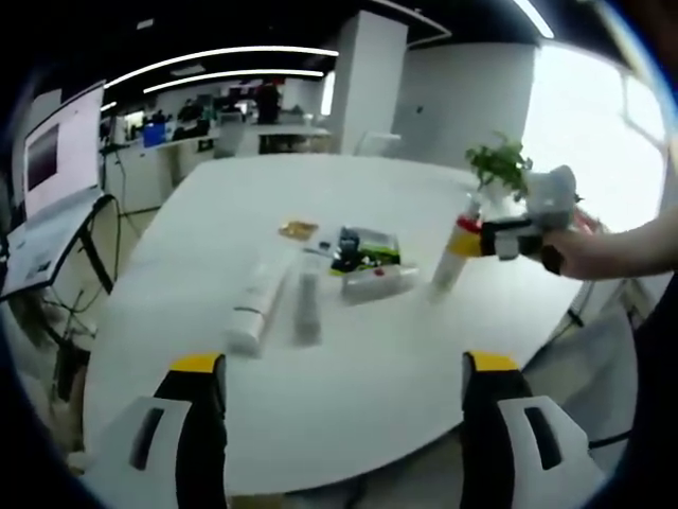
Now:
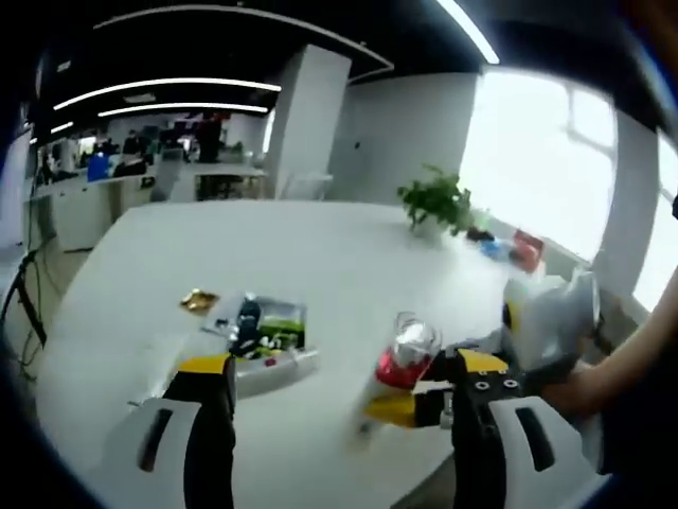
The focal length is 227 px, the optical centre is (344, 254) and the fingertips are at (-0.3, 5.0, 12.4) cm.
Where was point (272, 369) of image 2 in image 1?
[381, 279]
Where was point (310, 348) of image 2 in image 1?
[409, 266]
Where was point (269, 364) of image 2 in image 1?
[379, 274]
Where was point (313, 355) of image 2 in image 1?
[412, 272]
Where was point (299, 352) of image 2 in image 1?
[402, 268]
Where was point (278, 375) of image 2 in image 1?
[385, 285]
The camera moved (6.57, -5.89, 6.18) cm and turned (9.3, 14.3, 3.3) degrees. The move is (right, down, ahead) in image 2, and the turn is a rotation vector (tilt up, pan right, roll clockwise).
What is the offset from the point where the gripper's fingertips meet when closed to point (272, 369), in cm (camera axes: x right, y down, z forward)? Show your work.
Match in image 1: (381, 279)
Lens distortion: too large to triangulate
Depth ≈ 24.3 cm
Right of the camera ≈ -8.9 cm
Down from the camera ≈ 14.2 cm
Offset = (right, down, depth) - fingertips = (-8.9, 14.2, 24.3) - (-0.3, 5.0, 12.4) = (-8.6, 9.2, 11.9) cm
Would closing now pinch that exact spot? no
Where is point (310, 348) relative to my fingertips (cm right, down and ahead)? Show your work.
Match in image 1: (409, 266)
Lens distortion: too large to triangulate
Depth ≈ 30.0 cm
Right of the camera ≈ -4.8 cm
Down from the camera ≈ 13.3 cm
Offset = (right, down, depth) - fingertips = (-4.8, 13.3, 30.0) - (-0.3, 5.0, 12.4) = (-4.5, 8.3, 17.6) cm
Would closing now pinch that exact spot? no
